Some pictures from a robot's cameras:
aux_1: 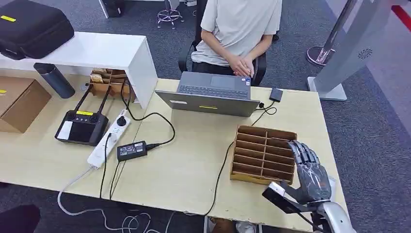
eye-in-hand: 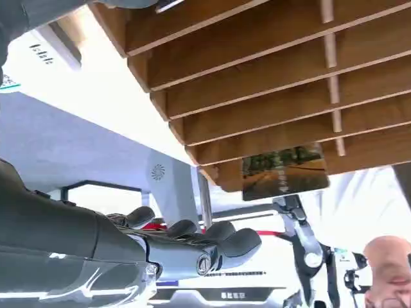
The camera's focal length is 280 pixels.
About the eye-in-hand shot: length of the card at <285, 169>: 5.4 centimeters
